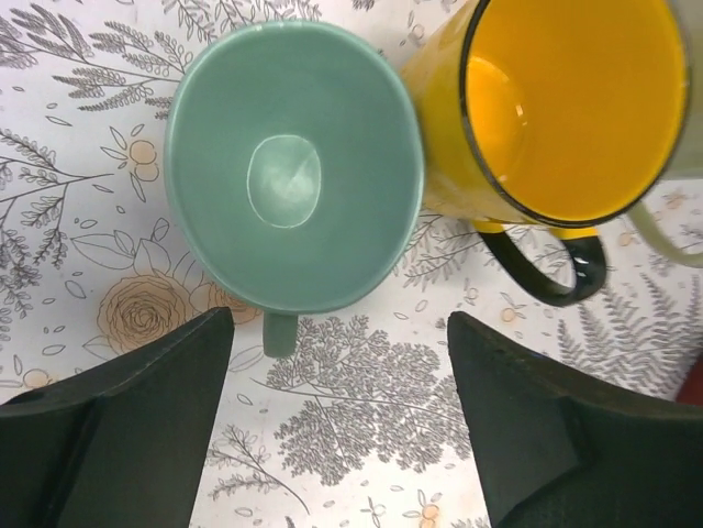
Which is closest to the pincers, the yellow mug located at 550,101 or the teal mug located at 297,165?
the teal mug
